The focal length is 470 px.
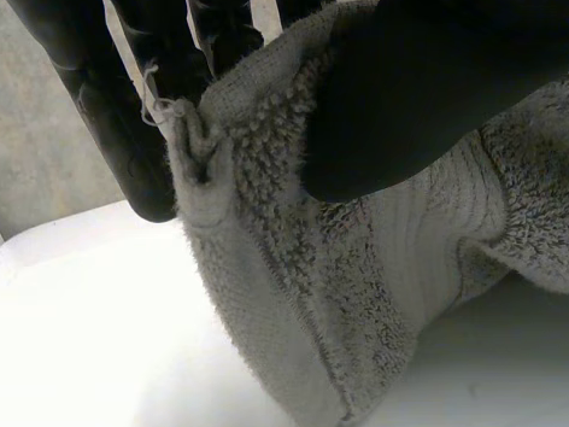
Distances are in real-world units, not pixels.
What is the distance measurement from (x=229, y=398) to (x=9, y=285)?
0.352m

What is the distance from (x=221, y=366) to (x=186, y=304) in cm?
9.6

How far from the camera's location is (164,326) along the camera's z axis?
0.384 meters

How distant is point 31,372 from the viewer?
1.215 ft

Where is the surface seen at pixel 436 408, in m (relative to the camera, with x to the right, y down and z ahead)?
(0.077, 0.099, 0.238)

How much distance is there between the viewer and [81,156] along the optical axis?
2.154 ft

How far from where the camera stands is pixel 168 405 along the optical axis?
0.301 meters

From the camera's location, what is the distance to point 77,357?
0.374 m

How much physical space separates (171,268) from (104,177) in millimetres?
269

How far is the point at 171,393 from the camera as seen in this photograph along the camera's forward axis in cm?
31.0

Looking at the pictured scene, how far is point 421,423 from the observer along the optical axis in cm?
23.2

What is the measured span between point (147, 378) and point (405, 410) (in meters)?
0.182

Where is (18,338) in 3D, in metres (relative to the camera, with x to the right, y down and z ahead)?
(-0.236, 0.111, 0.420)

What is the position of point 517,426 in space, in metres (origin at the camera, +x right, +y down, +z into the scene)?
(0.108, 0.099, 0.217)

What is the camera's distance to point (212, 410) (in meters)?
0.288

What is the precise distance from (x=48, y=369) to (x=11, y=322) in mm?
110

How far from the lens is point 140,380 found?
0.330m
